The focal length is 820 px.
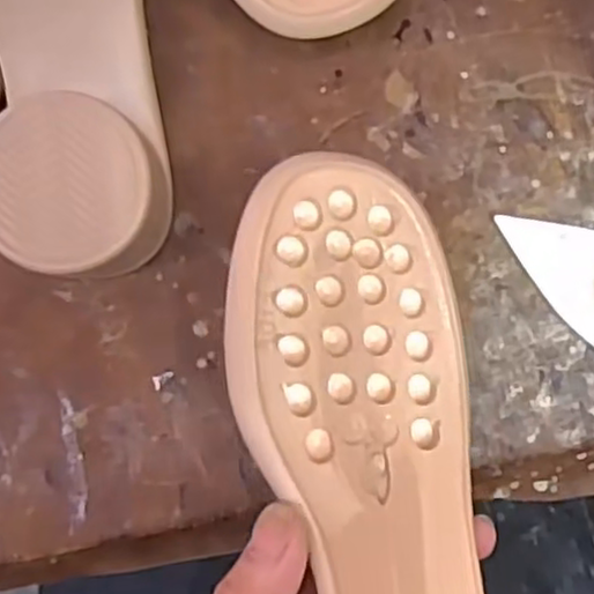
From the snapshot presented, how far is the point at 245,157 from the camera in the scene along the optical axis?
35.7 centimetres

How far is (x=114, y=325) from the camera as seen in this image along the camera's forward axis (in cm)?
35.6

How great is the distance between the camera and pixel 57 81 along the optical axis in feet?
1.12

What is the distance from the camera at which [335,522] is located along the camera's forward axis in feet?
0.88

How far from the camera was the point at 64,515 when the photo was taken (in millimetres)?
350

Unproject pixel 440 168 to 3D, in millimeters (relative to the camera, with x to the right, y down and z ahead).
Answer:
(63, -56, 351)

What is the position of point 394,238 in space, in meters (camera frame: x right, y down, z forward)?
(0.038, -0.022, 0.307)

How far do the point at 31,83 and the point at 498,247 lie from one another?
20.5 cm

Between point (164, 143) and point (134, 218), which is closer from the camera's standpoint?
point (134, 218)

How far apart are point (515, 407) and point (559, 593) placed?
0.633ft

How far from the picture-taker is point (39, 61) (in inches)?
13.42

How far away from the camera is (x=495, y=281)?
0.34 metres

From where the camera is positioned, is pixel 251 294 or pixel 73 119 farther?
pixel 73 119

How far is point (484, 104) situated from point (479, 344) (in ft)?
0.34

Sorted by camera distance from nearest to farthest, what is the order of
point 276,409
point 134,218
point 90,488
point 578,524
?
point 276,409 → point 134,218 → point 90,488 → point 578,524

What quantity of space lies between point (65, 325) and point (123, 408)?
0.04m

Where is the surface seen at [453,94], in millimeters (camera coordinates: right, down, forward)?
(69, -89, 352)

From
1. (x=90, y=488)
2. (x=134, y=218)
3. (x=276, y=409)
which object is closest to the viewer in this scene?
(x=276, y=409)

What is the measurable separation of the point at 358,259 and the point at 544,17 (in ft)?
0.49

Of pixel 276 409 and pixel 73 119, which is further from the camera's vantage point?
pixel 73 119

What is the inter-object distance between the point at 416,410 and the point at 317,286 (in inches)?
2.34

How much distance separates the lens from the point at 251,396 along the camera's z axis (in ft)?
0.89

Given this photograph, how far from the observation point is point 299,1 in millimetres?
320
